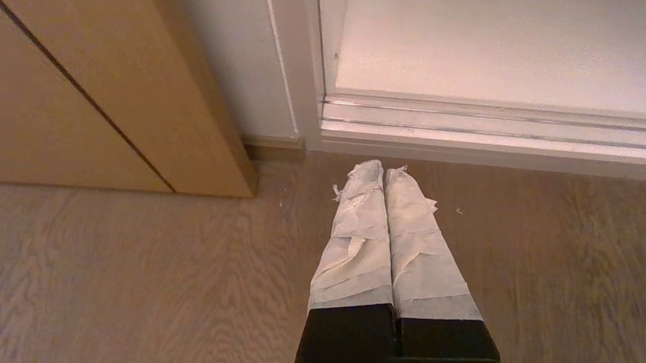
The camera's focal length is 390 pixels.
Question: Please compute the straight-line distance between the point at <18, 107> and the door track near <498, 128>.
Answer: Going straight from the point at <18, 107> to the door track near <498, 128> covers 767 millimetres.

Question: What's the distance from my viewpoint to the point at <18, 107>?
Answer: The point at <18, 107> lies at roughly 531 millimetres from the camera.

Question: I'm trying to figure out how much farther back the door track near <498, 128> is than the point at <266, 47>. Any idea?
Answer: The depth offset of the door track near <498, 128> relative to the point at <266, 47> is 179 millimetres.

